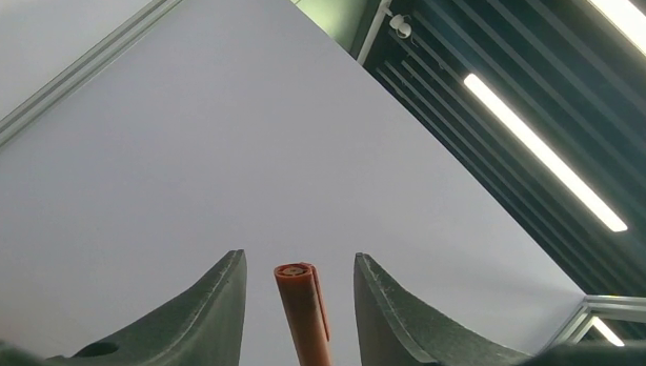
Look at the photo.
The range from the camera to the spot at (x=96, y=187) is 85 cm.
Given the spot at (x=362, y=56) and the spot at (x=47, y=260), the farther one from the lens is the spot at (x=362, y=56).
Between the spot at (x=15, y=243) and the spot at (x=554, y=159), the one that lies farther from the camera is the spot at (x=554, y=159).
